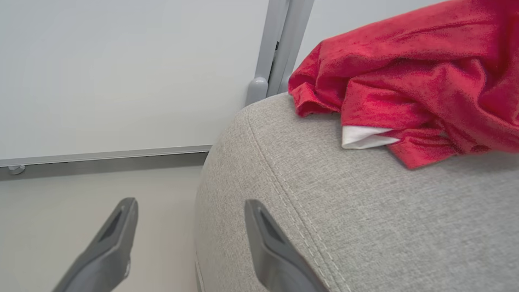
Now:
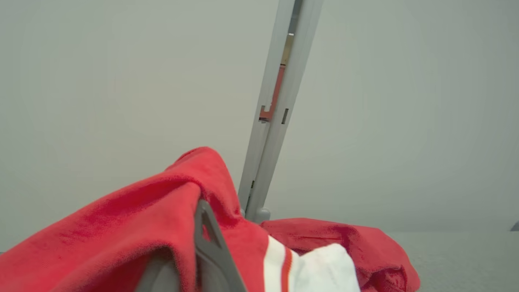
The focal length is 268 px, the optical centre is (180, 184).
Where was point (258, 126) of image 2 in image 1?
out of view
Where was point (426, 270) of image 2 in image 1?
out of view
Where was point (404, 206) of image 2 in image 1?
hidden
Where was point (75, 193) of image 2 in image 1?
[41, 73]
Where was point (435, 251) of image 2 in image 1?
out of view
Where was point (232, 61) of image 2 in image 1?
out of view
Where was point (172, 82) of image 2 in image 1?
out of view
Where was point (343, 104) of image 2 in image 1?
out of view
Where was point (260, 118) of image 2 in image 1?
out of view
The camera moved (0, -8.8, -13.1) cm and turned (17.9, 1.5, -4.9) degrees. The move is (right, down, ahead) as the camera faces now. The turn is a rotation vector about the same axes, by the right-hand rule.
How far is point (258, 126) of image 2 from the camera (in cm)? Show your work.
Same point in image 1: out of view, so can't triangulate
Depth by eye ≈ 61.1 cm
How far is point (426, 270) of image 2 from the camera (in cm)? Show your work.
Same point in image 1: out of view, so can't triangulate
Depth by eye ≈ 35.1 cm
